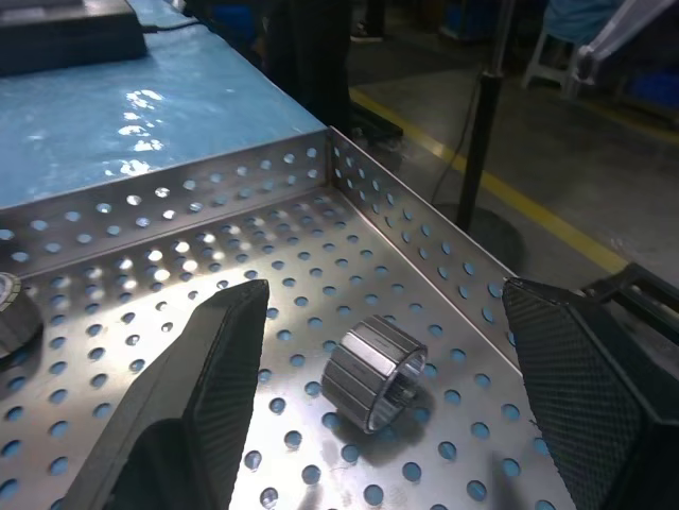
What's the depth to the point at (89, 188)? A rough figure will do.
about 0.21 m
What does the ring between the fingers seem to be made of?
It seems to be made of shiny metal.
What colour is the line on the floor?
Yellow
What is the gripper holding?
The gripper doesn't appear to be holding anything; its fingers are open.
farther from camera: the point at (294, 192) or the point at (587, 309)?
the point at (294, 192)
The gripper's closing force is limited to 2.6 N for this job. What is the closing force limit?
The closing force limit is 2.6 N.
closer one? the point at (453, 255) / the steel tray at (211, 180)
the point at (453, 255)
